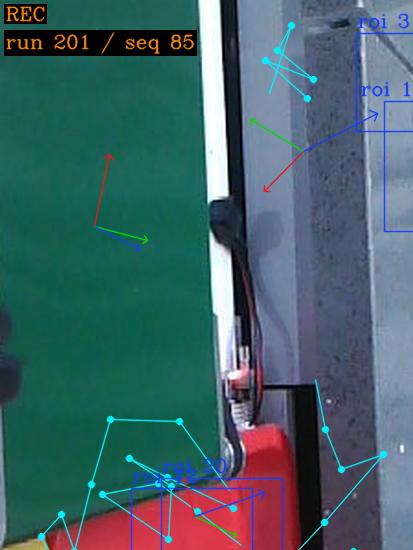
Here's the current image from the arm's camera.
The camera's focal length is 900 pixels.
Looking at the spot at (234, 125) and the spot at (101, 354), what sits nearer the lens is the spot at (101, 354).
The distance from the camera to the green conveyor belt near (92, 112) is 13.4 inches.
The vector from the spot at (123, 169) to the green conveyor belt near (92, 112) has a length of 1.1 inches.
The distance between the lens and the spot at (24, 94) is 12.0 inches.
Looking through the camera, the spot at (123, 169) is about 14.0 inches away.
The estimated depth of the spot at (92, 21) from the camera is 13.6 inches.
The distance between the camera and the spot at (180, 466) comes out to 14.7 inches.
